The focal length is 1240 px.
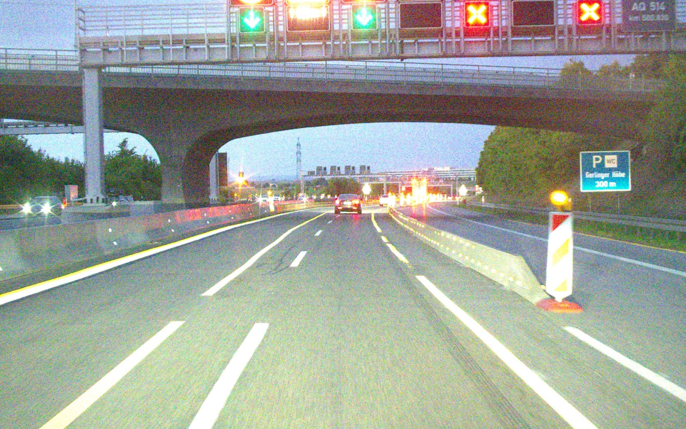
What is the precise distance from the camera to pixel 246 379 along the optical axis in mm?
10353

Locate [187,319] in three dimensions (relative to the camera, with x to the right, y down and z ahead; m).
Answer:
(-1.88, 1.26, 15.02)

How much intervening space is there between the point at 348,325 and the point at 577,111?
65231 mm

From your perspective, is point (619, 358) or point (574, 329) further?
point (574, 329)

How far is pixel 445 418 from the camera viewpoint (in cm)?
856

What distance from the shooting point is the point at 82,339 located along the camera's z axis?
12900mm

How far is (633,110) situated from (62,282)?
2515 inches

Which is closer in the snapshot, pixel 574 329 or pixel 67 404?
pixel 67 404

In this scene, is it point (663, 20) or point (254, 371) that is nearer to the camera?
point (254, 371)

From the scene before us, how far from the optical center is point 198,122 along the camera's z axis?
67.0 meters

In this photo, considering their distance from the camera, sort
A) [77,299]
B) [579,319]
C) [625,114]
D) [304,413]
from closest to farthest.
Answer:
[304,413] < [579,319] < [77,299] < [625,114]

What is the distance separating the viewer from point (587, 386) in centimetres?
1014

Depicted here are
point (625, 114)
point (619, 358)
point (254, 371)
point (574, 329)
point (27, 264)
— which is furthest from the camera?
point (625, 114)

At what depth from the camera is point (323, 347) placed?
1240 cm

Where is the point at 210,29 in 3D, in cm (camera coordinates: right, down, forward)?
(-439, -608, 4105)

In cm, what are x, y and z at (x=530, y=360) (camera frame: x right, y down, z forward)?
(176, 135, 1164)

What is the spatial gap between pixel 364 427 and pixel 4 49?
55.9 metres

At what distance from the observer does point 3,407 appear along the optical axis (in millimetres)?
8960

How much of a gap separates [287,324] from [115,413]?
5.89 metres

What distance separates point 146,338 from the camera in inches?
515

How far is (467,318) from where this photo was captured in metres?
15.3

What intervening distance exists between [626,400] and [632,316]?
6.54 meters

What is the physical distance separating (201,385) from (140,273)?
13.7m
